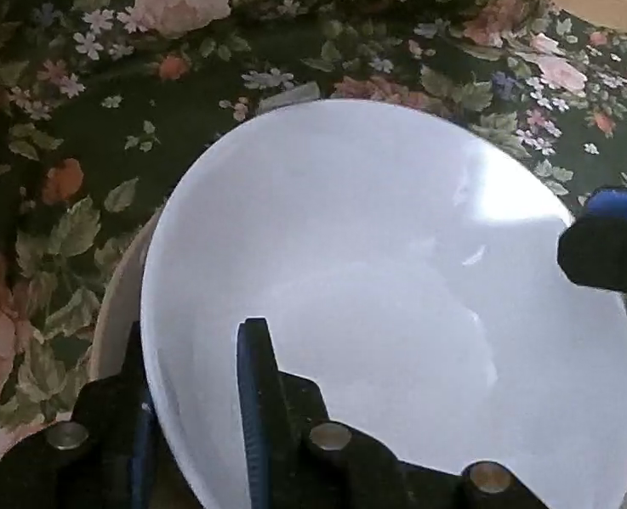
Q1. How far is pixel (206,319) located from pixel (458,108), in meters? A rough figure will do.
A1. 0.21 meters

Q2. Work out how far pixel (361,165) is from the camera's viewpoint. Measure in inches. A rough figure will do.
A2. 6 inches

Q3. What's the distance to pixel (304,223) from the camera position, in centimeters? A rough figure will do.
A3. 15 centimeters

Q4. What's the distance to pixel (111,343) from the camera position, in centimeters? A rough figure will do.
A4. 12 centimeters

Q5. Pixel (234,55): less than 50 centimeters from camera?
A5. yes

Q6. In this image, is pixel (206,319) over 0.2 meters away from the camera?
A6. no

